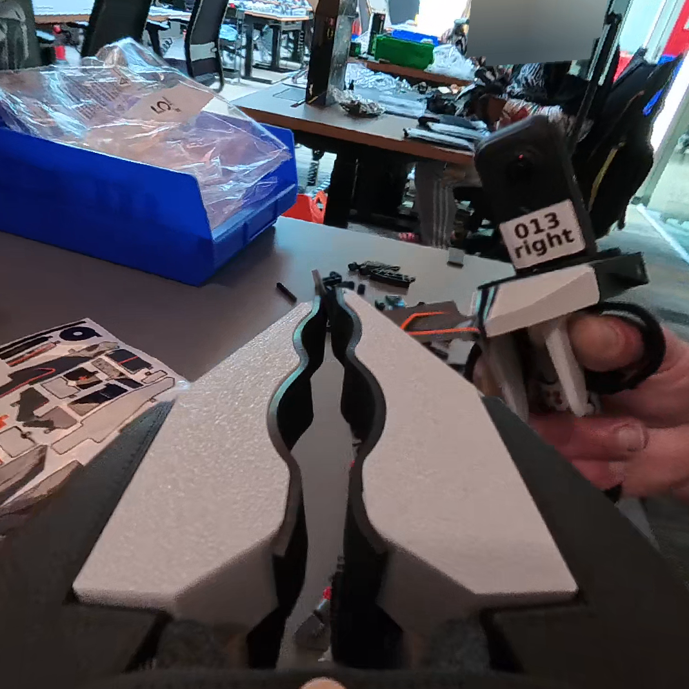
<question>Which is at a greater distance from the camera, the surface at 518,476 or the surface at 11,199?</question>
<answer>My answer is the surface at 11,199.</answer>
<question>dist the surface at 11,199 to the surface at 675,522?</question>
<answer>I get 159.2 cm.</answer>
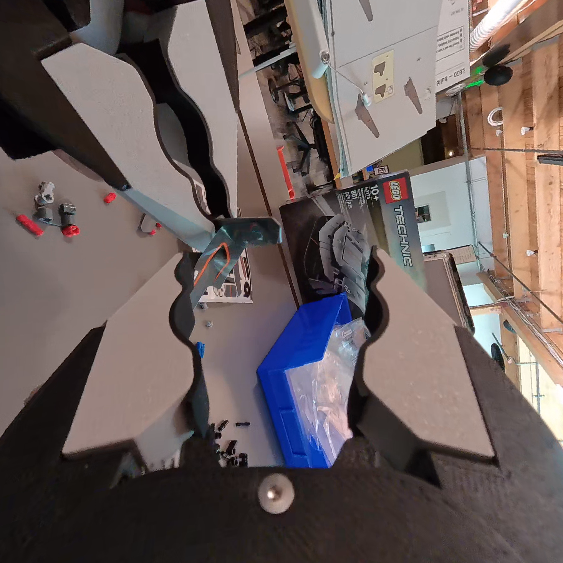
<question>Which is at a greater distance from the camera, the surface at 153,47 or the surface at 375,19?</question>
<answer>My answer is the surface at 375,19.</answer>
<question>dist the surface at 152,316 to the surface at 153,47?</question>
<answer>I get 9.4 cm.</answer>
